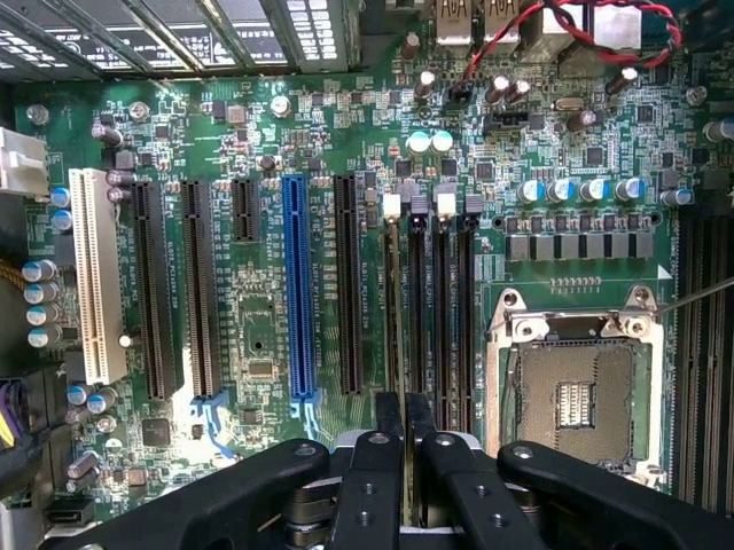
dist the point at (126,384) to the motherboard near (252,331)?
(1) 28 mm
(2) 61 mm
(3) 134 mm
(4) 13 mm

2

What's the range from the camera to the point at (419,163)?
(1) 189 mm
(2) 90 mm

1

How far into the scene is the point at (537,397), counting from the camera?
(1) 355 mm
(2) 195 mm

2

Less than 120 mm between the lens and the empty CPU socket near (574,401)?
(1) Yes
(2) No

2

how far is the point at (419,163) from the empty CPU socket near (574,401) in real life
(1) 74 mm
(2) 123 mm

2

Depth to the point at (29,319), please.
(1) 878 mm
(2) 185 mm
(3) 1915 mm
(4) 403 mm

2

